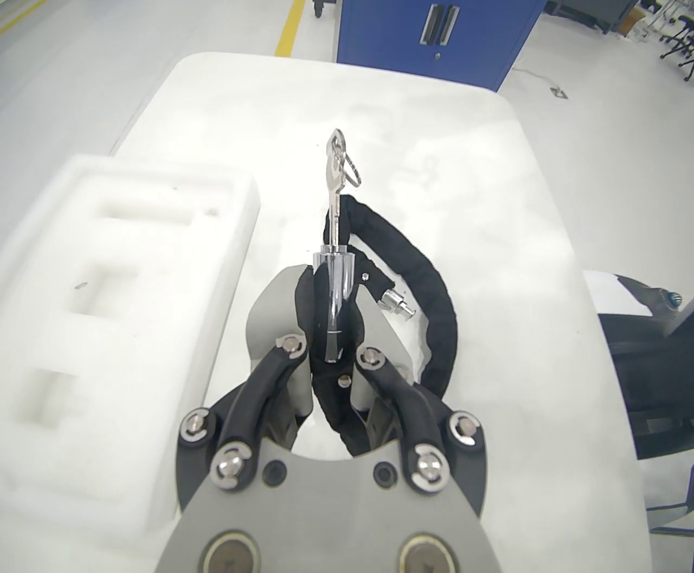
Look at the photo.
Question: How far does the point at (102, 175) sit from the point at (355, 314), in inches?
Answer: 12.8 inches.

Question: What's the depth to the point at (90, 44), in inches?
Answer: 60.3 inches.

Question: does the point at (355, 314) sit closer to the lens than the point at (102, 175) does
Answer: Yep.

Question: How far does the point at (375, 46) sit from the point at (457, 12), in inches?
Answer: 10.6 inches.

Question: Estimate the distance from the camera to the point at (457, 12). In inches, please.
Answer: 29.0 inches.

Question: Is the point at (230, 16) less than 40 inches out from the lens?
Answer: Nope.

